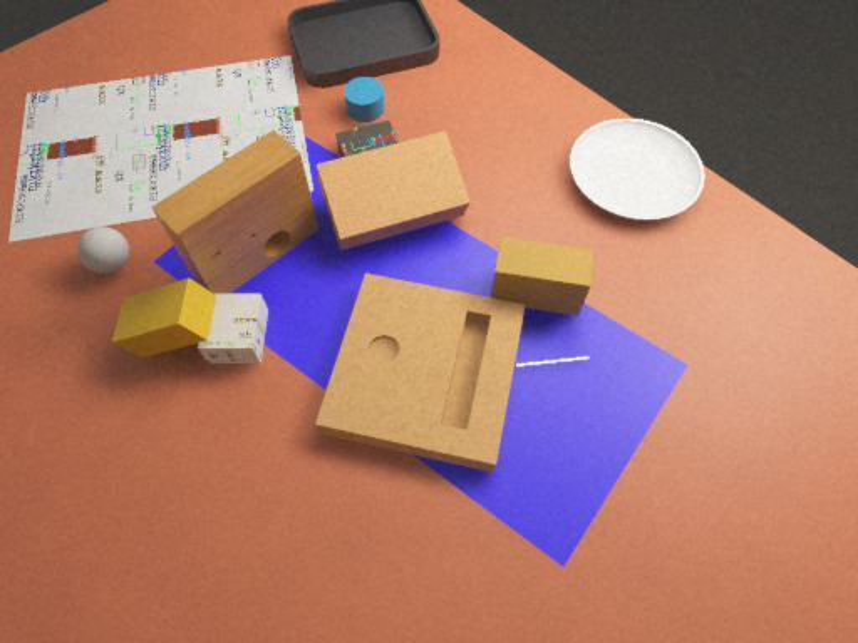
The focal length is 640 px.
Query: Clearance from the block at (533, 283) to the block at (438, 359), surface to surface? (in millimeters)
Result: 7 mm
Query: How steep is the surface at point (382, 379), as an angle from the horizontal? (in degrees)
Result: 0°
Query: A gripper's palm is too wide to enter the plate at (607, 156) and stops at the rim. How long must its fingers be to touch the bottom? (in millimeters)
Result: 14 mm
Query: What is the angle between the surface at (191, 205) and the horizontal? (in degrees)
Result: 0°
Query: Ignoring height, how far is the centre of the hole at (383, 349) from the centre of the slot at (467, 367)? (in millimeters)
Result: 72 mm
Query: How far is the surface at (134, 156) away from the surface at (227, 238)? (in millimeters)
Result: 220 mm
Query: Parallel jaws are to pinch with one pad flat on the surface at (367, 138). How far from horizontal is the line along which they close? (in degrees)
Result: 90°
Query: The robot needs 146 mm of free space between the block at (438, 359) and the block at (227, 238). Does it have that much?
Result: no
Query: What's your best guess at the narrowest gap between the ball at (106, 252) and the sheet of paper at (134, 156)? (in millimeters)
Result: 30 mm
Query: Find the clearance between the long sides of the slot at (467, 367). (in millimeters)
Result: 22 mm
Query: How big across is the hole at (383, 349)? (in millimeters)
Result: 27 mm
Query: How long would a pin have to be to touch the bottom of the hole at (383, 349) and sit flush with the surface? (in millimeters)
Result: 6 mm
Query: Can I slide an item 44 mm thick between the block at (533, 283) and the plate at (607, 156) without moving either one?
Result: yes
